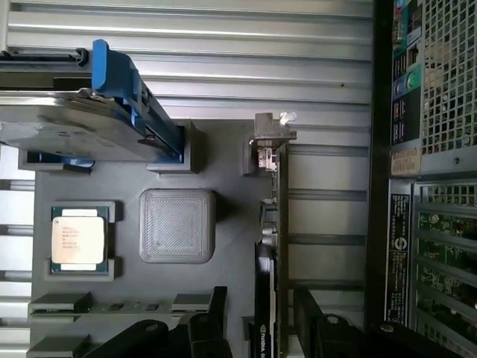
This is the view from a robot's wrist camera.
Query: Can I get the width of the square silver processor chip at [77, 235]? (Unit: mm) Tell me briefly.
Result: 42 millimeters
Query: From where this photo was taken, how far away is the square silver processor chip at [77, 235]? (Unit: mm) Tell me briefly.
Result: Close to 234 millimeters.
